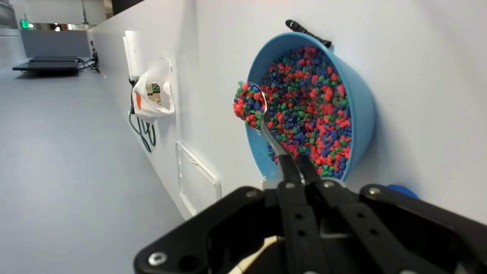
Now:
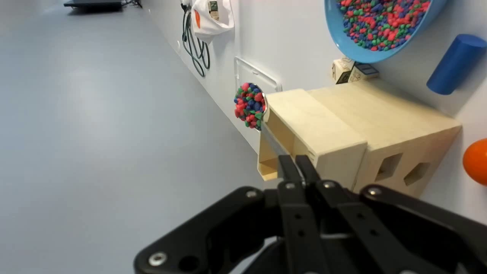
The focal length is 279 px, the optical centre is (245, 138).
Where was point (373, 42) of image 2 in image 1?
hidden
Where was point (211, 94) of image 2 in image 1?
[157, 172]
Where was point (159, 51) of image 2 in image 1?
[109, 121]
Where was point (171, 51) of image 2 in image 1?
[122, 120]
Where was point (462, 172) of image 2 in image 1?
out of view
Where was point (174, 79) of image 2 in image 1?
[119, 153]
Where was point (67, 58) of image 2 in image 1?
[0, 128]
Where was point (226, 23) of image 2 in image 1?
[167, 107]
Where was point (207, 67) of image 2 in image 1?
[153, 144]
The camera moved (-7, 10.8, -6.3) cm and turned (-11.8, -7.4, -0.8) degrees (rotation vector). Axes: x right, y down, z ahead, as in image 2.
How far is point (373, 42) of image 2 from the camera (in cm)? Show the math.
Match in image 1: hidden, so can't triangulate
Depth ≈ 37.6 cm
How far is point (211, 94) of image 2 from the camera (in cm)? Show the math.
Match in image 1: (157, 172)
Lens distortion: small
Corrected for the turn = (157, 172) rotated by (11.8, 7.4, 0.8) degrees = (196, 113)
Shift in y = 113 − 94 = 19 px
Pixels from centre = 113 − 138 = -25 px
Depth = (focal length × move down − pixels from centre × move ahead) / shift = (279 × 10.8 − (-25) × (-6.3)) / 19 = (3013.2 − 157.5) / 19 = 2855.7 / 19 = 150.3 cm
